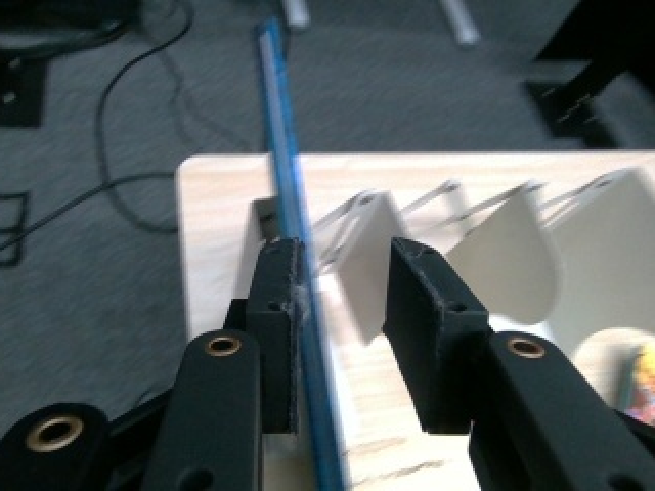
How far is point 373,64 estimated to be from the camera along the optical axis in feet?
5.49

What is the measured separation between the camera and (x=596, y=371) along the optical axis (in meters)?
0.47

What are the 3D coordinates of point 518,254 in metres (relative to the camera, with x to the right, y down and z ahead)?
(0.158, 0.008, 0.376)

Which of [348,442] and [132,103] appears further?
[132,103]

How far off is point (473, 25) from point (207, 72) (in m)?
1.23

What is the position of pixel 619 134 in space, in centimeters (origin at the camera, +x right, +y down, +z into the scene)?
(116.3, -44.6, 181.8)

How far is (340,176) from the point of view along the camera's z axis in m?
0.51

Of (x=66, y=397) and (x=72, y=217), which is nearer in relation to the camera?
(x=66, y=397)

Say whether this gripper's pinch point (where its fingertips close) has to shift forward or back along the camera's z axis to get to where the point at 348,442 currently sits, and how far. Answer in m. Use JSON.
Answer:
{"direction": "forward", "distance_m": 0.262}

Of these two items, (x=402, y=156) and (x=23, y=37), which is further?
(x=23, y=37)

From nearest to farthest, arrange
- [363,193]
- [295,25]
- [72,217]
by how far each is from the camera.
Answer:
[363,193]
[72,217]
[295,25]

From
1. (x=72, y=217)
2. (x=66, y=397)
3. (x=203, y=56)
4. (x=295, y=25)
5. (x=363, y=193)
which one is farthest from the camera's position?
(x=295, y=25)

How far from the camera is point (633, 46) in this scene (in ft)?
4.89

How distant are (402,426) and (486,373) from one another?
1.158 ft

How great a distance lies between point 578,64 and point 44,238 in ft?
7.14

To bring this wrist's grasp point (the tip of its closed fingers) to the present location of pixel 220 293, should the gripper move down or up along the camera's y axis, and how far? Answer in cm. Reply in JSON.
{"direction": "down", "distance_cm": 3.7}

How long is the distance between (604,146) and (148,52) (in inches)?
67.10

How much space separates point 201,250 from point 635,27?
1653 mm

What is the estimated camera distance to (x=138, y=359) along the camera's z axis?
965 mm

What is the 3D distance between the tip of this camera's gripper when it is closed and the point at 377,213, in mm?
215

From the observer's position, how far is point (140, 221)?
111.9cm

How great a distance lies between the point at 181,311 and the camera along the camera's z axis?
103.8 cm

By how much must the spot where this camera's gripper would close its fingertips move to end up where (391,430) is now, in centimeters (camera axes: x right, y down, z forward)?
(5.2, 15.4, 27.6)

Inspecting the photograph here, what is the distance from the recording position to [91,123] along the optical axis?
122.4cm

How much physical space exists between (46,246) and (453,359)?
46.41 inches

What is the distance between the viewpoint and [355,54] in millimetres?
1678

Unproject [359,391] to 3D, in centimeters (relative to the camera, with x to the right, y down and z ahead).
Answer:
(2.8, 13.1, 39.9)
